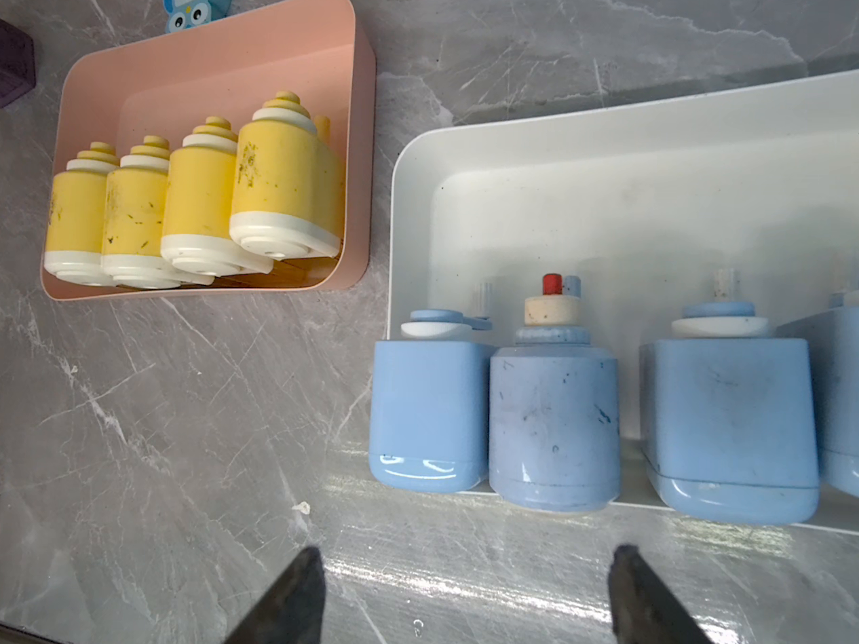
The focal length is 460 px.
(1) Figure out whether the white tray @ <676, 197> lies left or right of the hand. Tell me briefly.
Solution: Right.
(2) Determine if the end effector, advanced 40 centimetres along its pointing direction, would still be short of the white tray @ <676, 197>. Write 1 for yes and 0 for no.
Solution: 0
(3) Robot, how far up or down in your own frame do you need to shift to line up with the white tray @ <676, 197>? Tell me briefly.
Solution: Roughly 2.7 centimetres up.
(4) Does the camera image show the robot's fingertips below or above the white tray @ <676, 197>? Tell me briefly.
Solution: The robot's fingertips appear below the white tray @ <676, 197> in the camera image.
